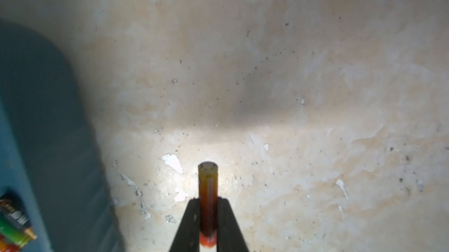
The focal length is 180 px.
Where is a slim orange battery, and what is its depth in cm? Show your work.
Position in the image: (208, 168)
Edge pixels: (207, 161), (207, 247)
Span in the image = 247 - 161 = 86 px
Physical span ≈ 4.2 cm
Depth = focal length × physical span / span in the image = 180 × 4.2 / 86 = 8.8 cm
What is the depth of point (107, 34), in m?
0.131
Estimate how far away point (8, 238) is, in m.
0.143
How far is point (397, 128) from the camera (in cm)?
14.1
